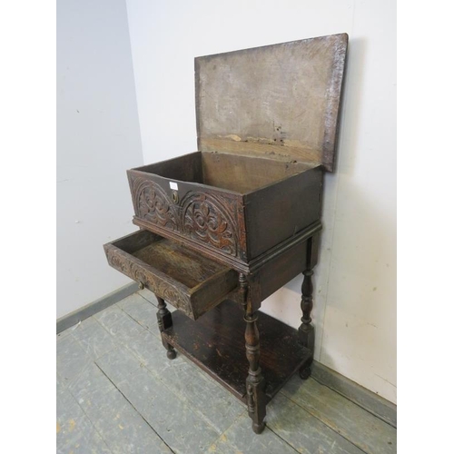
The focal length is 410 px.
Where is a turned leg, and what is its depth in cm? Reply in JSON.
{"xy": [254, 367], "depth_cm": 145.5}
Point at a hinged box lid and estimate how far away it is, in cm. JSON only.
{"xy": [273, 99], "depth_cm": 145.3}
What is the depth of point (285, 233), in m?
1.343
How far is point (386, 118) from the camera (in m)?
1.266
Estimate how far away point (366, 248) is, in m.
1.439
